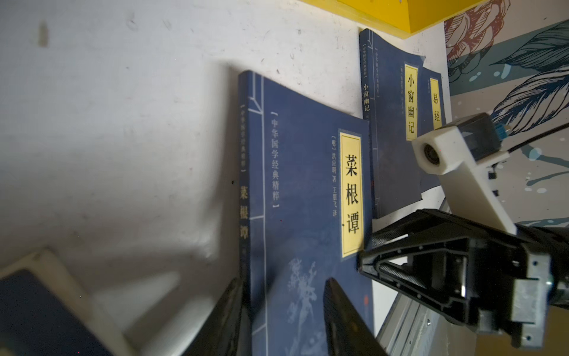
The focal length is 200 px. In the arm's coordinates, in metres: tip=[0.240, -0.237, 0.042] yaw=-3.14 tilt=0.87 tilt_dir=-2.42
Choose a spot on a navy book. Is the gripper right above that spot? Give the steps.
Navy book: pixel (305, 177)
Where the gripper would land: (266, 280)
Error right in the image ≈ 0.030 m
Error up in the image ≈ 0.050 m
Image right, in the arm's axes = (cos(yaw), sin(yaw)) = (cos(-3.14), sin(-3.14)) = (-1.000, -0.002)
Image up, in the arm's axes = (-sin(yaw), cos(yaw)) = (0.002, -1.000)
Move = error right × image right + error up × image up = 0.030 × (-1.000, -0.002) + 0.050 × (0.002, -1.000) = (-0.030, -0.050) m
Goal = tip + move = (0.240, -0.237) + (-0.030, -0.050) = (0.210, -0.287) m
Distance to move = √((-0.030)² + (-0.050)²) = 0.058 m
Lined up (within 0.02 m)? 0.058 ≥ 0.02, so no
